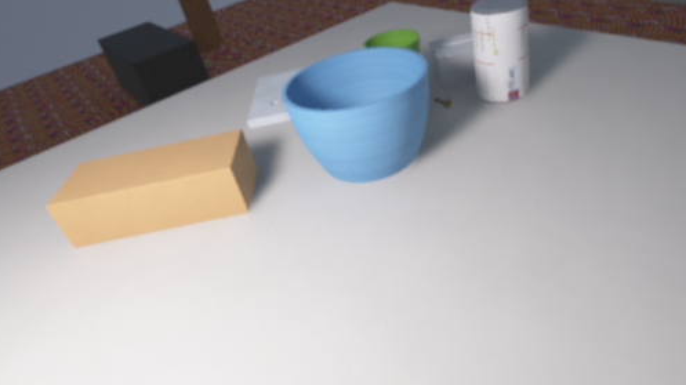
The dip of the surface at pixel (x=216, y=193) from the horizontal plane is 90 degrees.
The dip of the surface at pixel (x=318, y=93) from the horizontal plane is 82 degrees.
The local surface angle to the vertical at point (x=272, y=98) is 90 degrees.
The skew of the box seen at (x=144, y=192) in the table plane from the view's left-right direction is 2 degrees.
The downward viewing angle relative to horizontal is 35 degrees.
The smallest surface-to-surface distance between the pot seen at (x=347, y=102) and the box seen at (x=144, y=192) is 0.07 m.
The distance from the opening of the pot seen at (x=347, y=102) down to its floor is 0.10 m.
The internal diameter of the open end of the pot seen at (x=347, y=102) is 0.15 m.
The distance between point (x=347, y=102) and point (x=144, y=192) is 0.26 m.
